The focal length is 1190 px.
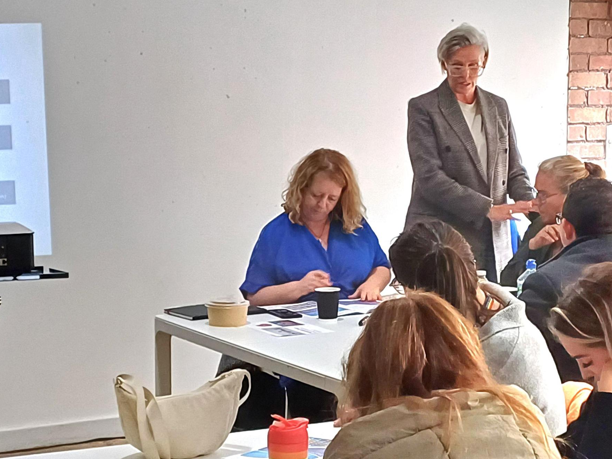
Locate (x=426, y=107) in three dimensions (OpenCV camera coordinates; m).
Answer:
(0.53, -0.54, 5.30)

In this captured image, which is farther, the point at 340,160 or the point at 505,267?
the point at 505,267

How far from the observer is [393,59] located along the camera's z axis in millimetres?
6090

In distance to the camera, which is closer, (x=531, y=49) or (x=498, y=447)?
(x=498, y=447)

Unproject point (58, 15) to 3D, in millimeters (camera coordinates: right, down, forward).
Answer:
(-1106, -954, 5431)

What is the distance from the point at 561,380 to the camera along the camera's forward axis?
12.4 feet

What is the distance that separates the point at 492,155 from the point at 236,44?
1351 mm

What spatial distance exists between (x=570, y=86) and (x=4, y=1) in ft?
10.1

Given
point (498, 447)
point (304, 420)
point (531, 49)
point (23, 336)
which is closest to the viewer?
point (498, 447)

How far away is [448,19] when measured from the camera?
20.3 ft

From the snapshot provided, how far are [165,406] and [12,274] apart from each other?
1.65 metres

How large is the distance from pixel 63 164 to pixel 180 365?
44.4 inches

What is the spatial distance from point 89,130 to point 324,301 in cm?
184

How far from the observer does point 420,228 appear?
3262 mm

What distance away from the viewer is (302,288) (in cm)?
452

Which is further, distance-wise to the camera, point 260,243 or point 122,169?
point 122,169

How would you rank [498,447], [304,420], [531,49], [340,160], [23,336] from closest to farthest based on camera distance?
1. [498,447]
2. [304,420]
3. [340,160]
4. [23,336]
5. [531,49]

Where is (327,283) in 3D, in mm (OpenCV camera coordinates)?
(82, 204, 4538)

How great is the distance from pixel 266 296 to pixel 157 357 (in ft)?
1.54

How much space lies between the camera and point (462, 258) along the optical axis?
3184mm

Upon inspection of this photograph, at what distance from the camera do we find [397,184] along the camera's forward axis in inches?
242

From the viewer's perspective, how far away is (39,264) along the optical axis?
18.0 ft

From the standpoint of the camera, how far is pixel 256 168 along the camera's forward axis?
584 cm
